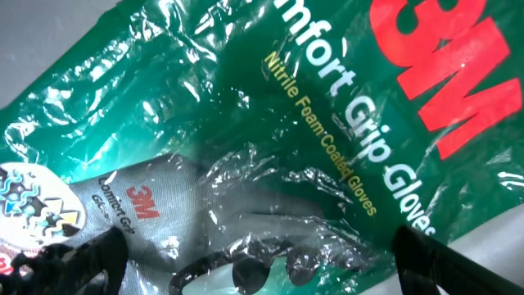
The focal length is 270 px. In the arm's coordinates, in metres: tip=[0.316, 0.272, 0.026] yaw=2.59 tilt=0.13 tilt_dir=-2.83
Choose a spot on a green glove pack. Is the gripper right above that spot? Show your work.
Green glove pack: at (270, 106)
Going straight down, the gripper lands at: (260, 242)
Error right in the picture ≈ 0.003 m
Error up in the picture ≈ 0.047 m
Picture right, in the arm's axes = (cos(yaw), sin(yaw)) = (cos(2.59), sin(2.59)) = (-0.852, 0.524)
Picture up, in the arm's axes = (-sin(yaw), cos(yaw)) = (-0.524, -0.852)
Move = error right × picture right + error up × picture up = 0.003 × (-0.852, 0.524) + 0.047 × (-0.524, -0.852) = (-0.027, -0.038) m
Goal = tip + move = (0.316, 0.272) + (-0.027, -0.038) = (0.289, 0.234) m
Distance to move = √((-0.027)² + (-0.038)²) = 0.047 m
Lined up (within 0.02 m)? 0.047 ≥ 0.02, so no
